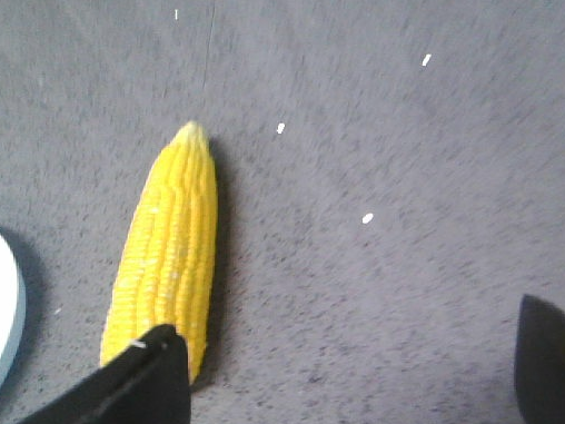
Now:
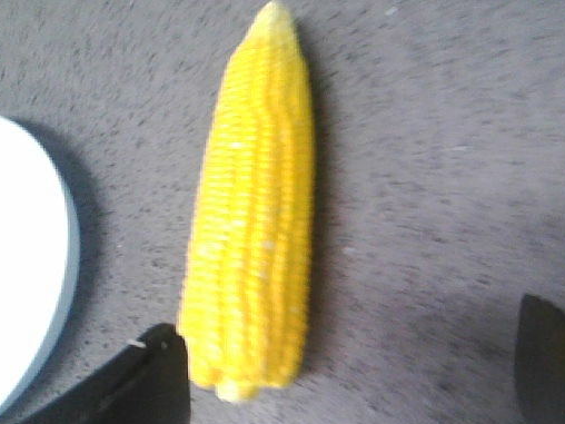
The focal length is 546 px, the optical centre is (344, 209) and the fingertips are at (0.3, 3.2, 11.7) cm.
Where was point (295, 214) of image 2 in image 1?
[197, 257]
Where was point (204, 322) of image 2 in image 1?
[121, 332]
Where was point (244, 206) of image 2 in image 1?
[157, 249]
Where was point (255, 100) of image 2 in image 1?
[171, 181]
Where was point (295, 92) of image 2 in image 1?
[203, 177]
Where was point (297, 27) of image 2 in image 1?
[210, 139]
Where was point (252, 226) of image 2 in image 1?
[162, 263]
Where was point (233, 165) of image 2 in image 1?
[151, 223]
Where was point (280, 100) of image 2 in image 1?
[191, 181]
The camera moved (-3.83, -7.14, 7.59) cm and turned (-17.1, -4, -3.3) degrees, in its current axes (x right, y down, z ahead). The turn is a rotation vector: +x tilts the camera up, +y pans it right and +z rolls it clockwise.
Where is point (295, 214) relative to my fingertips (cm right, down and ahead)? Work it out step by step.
In image 1: (197, 257)
Lens distortion: small
Without the rotation = (197, 257) rotated by (17.1, 4, 3.3) degrees = (237, 85)
Shift in y = 85 - 214 = -129 px
Pixels from centre = 85 - 209 = -124 px
Depth = (focal length * move down - pixels from centre * move ahead) / shift = (546 * (-7.14) - (-124) * 7.59) / (-129) = (-3898.44 - (-941.16)) / (-129) = -2957.28 / (-129) = 22.9 cm
Right of the camera = (x - centre x) * depth / focal length = (295 - 344) * 22.9 / 546 = -2.1 cm
Down from the camera = (y - centre y) * depth / focal length = (214 - 209) * 22.9 / 546 = 0.2 cm
From the fingertips = (right, down, depth) - fingertips = (-2.1, 0.2, 22.9) - (0.3, 3.2, 11.7) = (-2.4, -3.0, 11.2) cm
Between the fingers? no
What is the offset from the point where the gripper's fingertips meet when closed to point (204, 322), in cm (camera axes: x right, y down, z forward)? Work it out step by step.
In image 1: (121, 332)
Lens distortion: small
Without the rotation = (121, 332) rotated by (17.1, 4, 3.3) degrees = (166, 155)
Shift in y = 155 - 322 = -167 px
Pixels from centre = 155 - 209 = -54 px
Depth = (focal length * move down - pixels from centre * move ahead) / shift = (546 * (-7.14) - (-54) * 7.59) / (-167) = (-3898.44 - (-409.86)) / (-167) = -3488.58 / (-167) = 20.9 cm
Right of the camera = (x - centre x) * depth / focal length = (204 - 344) * 20.9 / 546 = -5.4 cm
Down from the camera = (y - centre y) * depth / focal length = (322 - 209) * 20.9 / 546 = 4.3 cm
From the fingertips = (right, down, depth) - fingertips = (-5.4, 4.3, 20.9) - (0.3, 3.2, 11.7) = (-5.7, 1.1, 9.2) cm
Between the fingers? no
